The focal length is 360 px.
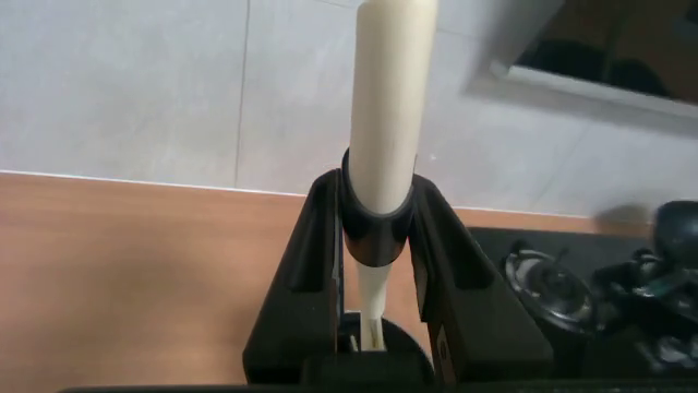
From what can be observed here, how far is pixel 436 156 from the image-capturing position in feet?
2.79

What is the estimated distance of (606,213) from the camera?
0.94 m

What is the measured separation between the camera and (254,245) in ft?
2.13

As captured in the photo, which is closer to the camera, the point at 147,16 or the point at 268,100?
the point at 147,16

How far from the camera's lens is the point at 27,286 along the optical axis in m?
0.47

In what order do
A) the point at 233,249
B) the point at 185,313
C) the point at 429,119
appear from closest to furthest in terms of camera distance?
1. the point at 185,313
2. the point at 233,249
3. the point at 429,119

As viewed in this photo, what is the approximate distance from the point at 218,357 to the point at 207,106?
0.44 meters

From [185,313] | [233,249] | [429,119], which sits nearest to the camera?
[185,313]

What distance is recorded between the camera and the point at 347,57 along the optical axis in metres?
0.63

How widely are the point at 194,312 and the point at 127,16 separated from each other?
465 millimetres

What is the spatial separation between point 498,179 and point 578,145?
19.1 cm

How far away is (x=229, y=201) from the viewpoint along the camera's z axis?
0.72m

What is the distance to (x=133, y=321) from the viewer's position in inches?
18.80

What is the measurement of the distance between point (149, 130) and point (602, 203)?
3.544 ft

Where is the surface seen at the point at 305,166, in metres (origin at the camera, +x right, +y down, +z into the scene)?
(-0.095, -0.077, 0.789)

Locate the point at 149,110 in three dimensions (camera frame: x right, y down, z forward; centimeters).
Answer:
(-36.5, -16.5, 63.9)

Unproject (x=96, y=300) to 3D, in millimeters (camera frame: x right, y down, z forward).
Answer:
(-353, 140, 485)

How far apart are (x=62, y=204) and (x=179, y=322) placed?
0.31 metres

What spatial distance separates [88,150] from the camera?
0.67 metres

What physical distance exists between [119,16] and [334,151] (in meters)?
0.43

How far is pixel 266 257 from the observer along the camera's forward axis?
632 mm
